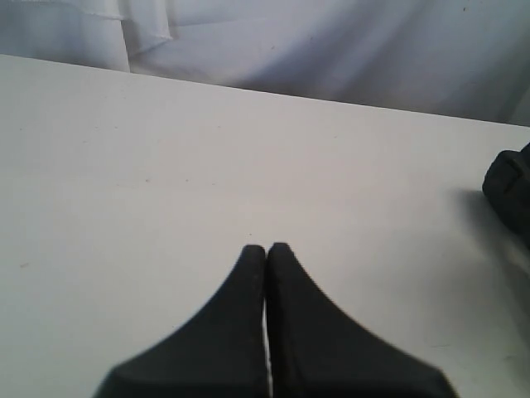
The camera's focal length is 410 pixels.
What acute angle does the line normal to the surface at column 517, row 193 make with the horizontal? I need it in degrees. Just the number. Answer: 4
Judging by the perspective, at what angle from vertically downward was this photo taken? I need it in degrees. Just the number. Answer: 53
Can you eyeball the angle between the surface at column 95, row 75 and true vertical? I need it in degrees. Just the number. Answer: 90
